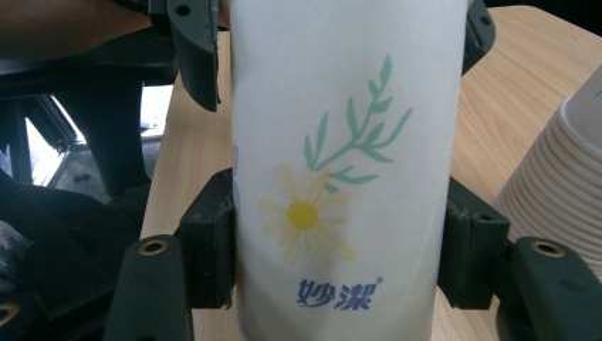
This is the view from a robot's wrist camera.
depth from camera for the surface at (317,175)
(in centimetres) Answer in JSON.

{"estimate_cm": 6}

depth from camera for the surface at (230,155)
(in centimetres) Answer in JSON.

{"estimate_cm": 29}

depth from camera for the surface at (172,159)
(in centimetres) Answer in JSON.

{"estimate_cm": 28}

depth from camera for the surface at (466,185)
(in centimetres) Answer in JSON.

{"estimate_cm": 25}

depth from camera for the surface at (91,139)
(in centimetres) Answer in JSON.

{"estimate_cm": 40}

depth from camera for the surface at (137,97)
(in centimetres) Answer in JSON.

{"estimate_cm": 38}

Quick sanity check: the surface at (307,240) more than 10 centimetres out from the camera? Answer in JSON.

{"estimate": false}

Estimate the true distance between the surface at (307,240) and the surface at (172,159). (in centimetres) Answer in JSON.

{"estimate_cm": 25}

